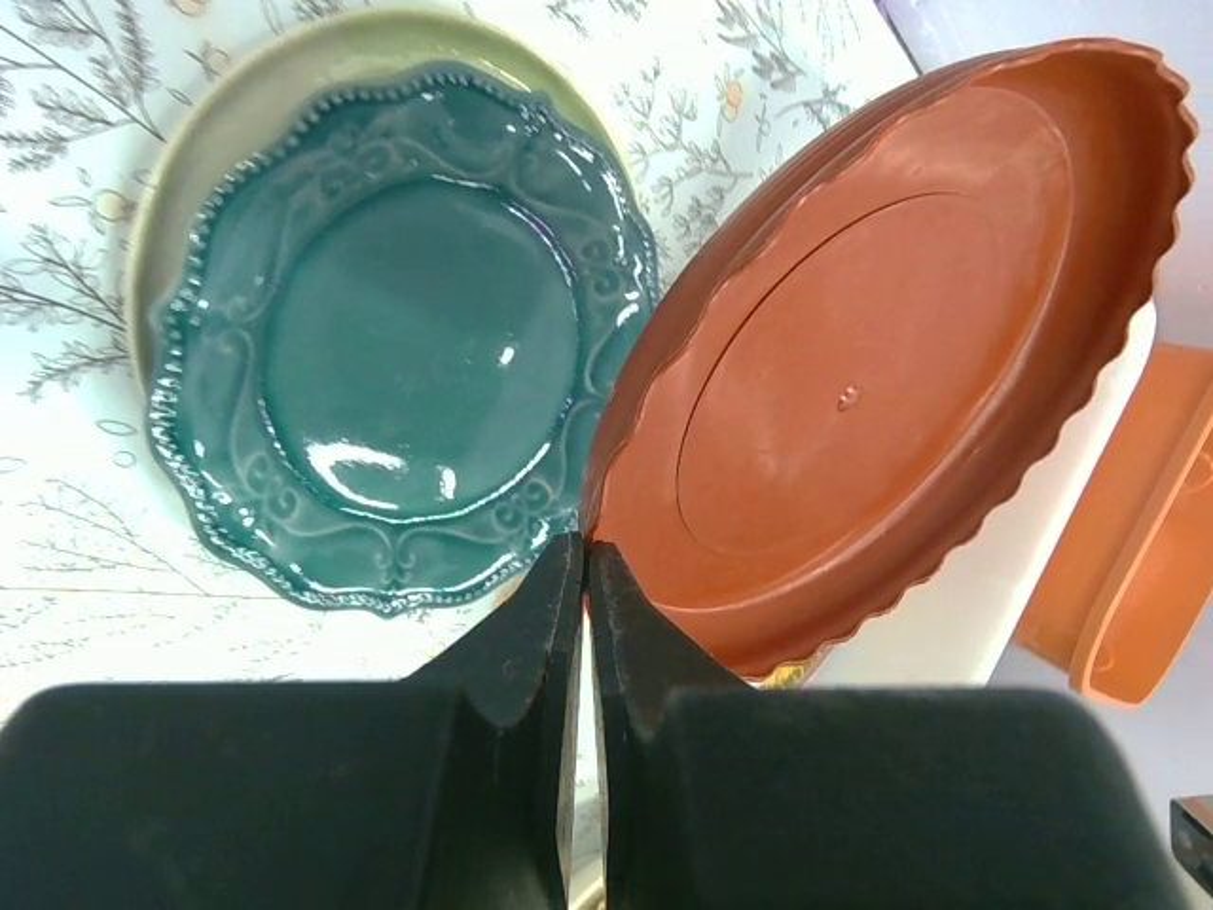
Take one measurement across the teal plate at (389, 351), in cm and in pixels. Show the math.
True size ≈ 19.4 cm
Edge pixels: (300, 601), (487, 76)
Size in the image = √((487 - 300)² + (601 - 76)²) = 557 px
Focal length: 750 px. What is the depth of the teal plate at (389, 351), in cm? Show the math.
Distance = focal length · true size / size in the image = 750 · 19.4 / 557 = 26.1 cm
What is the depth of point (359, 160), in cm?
23.3
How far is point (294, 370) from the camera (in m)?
0.25
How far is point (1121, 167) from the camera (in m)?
0.17
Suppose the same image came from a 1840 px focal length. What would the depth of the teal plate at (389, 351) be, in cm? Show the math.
Distance = focal length · true size / size in the image = 1840 · 19.4 / 557 = 64.1 cm
